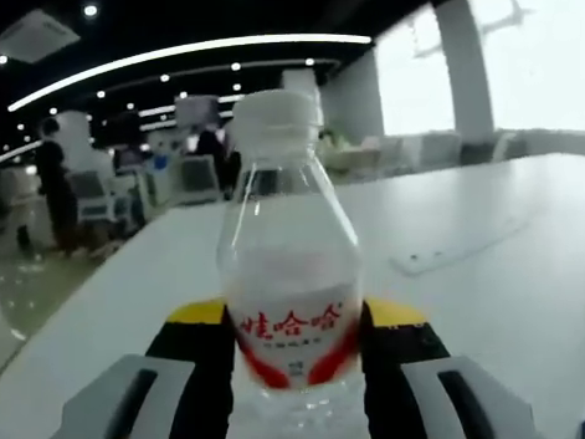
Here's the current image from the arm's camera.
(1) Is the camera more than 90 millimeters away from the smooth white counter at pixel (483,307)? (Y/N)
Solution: Y
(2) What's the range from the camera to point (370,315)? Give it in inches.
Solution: It's about 3.7 inches away.
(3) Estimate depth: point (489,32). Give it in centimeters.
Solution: Approximately 158.2 centimeters.
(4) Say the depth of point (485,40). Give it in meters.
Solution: I'd estimate 1.693 meters.
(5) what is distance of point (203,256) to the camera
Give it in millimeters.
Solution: Depth: 403 millimeters.
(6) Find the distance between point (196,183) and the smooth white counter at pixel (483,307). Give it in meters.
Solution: Estimated: 2.239 meters.
